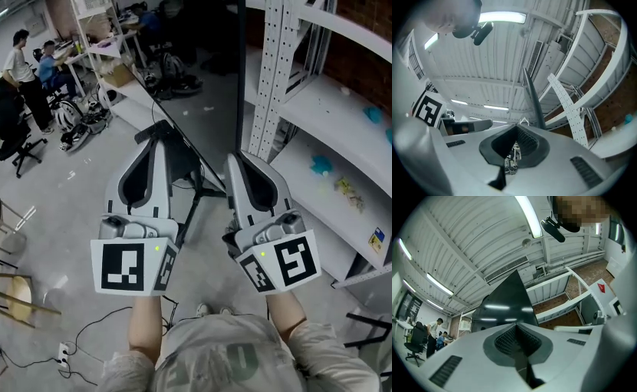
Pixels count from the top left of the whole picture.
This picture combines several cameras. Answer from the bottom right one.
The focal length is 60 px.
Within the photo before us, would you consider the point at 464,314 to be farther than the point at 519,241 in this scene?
Yes

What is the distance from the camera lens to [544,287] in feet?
2.903

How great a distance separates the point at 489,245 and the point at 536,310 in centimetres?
186.4

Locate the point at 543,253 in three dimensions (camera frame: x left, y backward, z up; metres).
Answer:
(-0.795, -1.299, 1.128)

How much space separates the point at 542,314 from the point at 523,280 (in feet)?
3.829

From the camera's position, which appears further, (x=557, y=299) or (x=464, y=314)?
(x=464, y=314)

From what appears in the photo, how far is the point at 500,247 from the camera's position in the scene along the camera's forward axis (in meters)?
1.127

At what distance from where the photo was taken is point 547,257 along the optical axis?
123.1 cm

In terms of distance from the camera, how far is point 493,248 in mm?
1126

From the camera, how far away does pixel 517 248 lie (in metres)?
1.189

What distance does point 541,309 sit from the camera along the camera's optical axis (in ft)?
3.955

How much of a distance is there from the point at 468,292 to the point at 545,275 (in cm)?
288.3

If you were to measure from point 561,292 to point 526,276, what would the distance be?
0.947 meters

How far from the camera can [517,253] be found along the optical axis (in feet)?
4.287

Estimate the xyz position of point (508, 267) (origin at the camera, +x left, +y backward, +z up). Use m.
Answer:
(0.154, -1.311, 0.652)

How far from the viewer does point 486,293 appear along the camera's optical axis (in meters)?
2.275

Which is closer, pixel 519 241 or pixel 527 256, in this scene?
pixel 519 241
